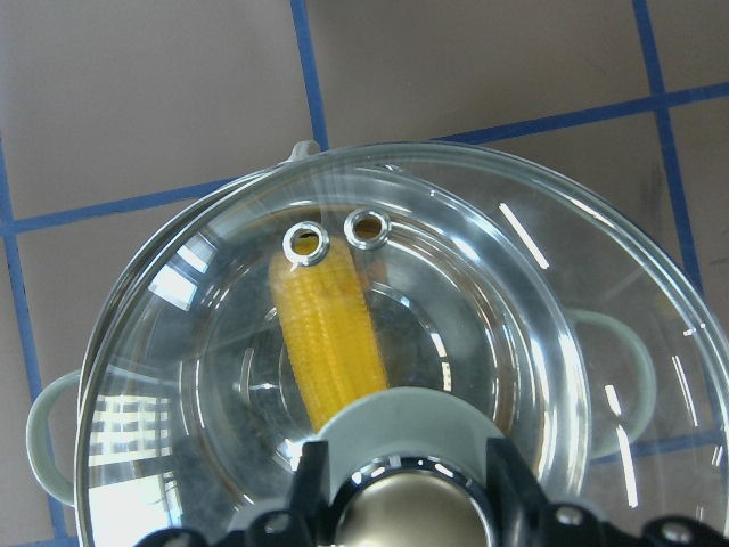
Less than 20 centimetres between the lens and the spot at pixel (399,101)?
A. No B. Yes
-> A
